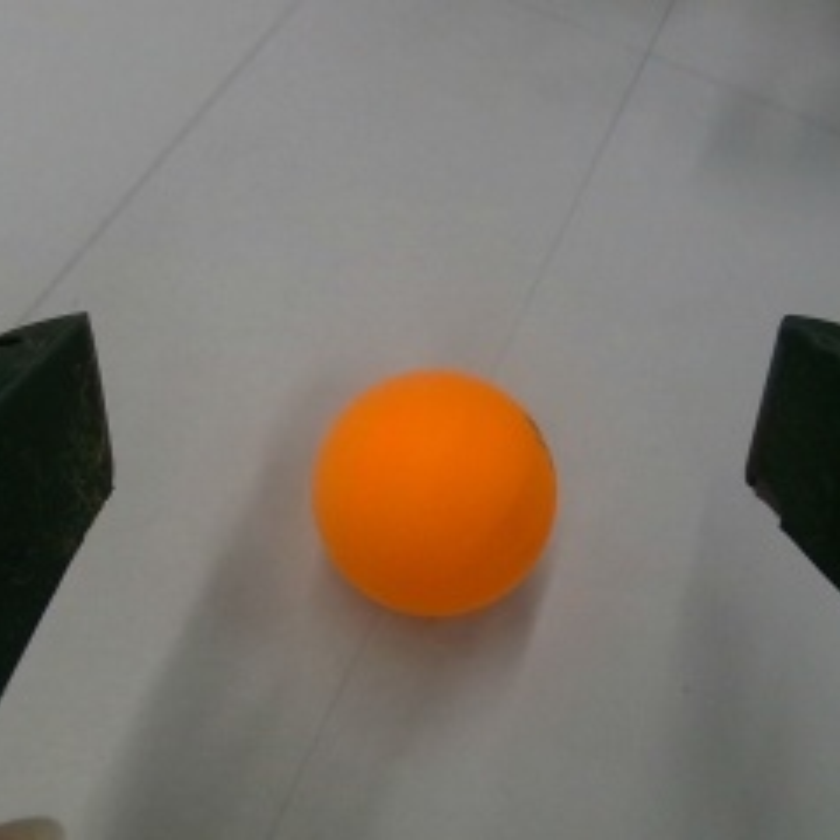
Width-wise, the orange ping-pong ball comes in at 0.037 meters.
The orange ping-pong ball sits 0.110 meters from the camera.
